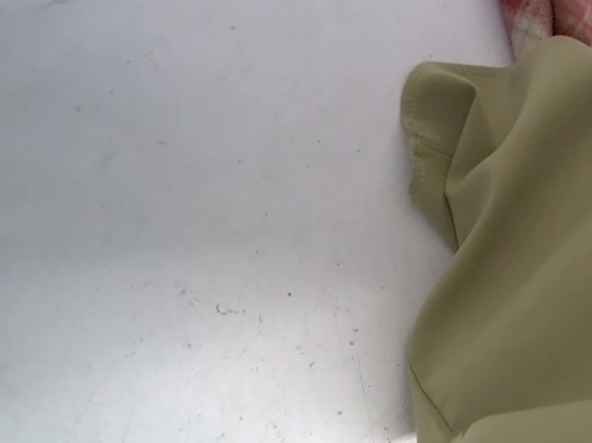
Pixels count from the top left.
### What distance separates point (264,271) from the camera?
approximately 221 mm

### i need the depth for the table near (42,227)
approximately 196 mm

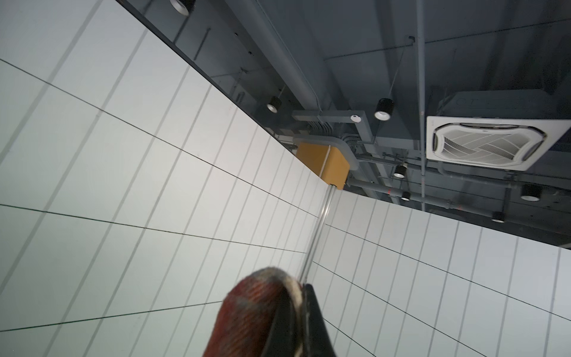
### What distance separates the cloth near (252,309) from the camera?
approximately 74 mm

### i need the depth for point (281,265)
approximately 795 mm

